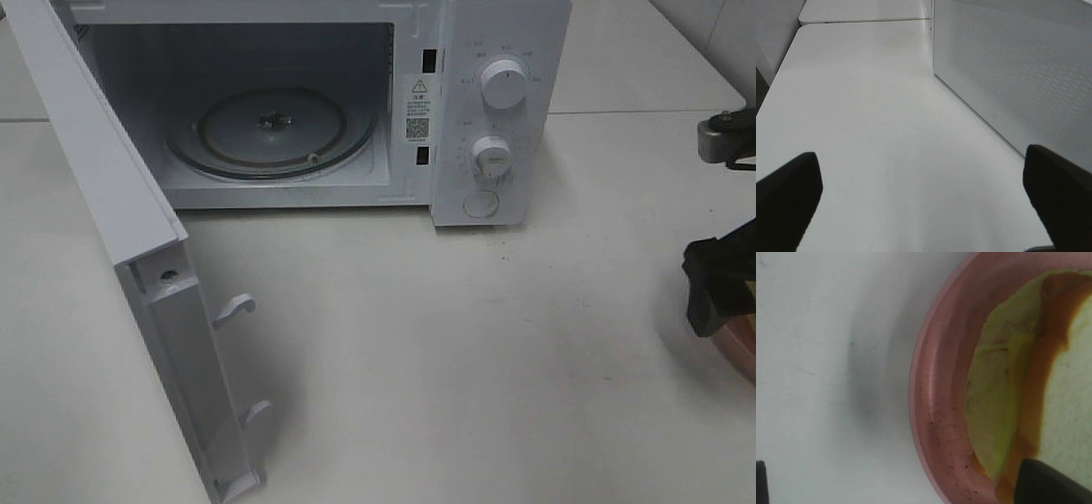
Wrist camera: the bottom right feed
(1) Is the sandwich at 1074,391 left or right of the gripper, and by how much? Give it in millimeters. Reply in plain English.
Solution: Measured left/right from the fingertips, the sandwich at 1074,391 sits 93 mm to the right.
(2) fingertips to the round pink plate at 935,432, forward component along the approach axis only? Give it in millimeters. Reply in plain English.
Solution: The approach-axis offset between the TCP and the round pink plate at 935,432 is 89 mm.
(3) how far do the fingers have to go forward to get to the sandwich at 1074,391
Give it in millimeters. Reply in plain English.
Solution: The axial distance from the jaws to the sandwich at 1074,391 is 55 mm.
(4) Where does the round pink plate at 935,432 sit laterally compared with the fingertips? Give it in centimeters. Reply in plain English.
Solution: Measured left/right from the fingertips, the round pink plate at 935,432 sits 3.0 cm to the right.
